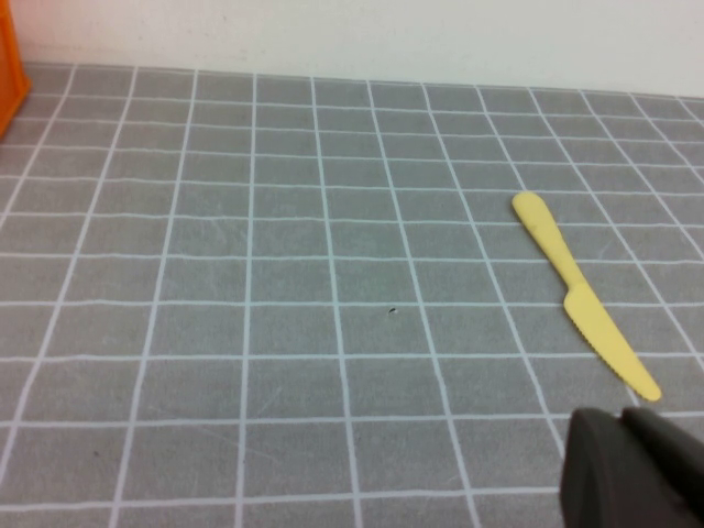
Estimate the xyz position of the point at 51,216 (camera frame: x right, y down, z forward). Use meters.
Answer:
(-0.188, -0.039, 0.424)

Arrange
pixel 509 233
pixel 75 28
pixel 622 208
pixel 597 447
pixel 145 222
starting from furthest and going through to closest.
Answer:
1. pixel 75 28
2. pixel 622 208
3. pixel 509 233
4. pixel 145 222
5. pixel 597 447

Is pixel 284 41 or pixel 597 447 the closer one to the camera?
pixel 597 447

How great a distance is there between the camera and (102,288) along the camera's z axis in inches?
15.03

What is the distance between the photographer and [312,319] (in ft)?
1.261

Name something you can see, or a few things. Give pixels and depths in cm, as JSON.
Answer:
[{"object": "yellow knife", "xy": [583, 298], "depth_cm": 41.9}]

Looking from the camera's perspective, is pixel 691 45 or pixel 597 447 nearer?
pixel 597 447

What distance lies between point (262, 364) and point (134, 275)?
0.100 meters

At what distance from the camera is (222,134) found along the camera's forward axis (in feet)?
1.712

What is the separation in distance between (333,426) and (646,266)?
259mm

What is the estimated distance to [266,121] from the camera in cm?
54.6

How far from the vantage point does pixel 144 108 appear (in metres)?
0.538

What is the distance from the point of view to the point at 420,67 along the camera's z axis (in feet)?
2.038

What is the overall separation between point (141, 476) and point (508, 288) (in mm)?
245

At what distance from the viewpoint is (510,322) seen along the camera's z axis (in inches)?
15.83

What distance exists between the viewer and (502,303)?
1.360 ft

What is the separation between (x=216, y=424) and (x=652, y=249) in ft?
1.084

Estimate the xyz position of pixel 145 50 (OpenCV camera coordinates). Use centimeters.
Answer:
(-17.6, -19.8, 58.1)
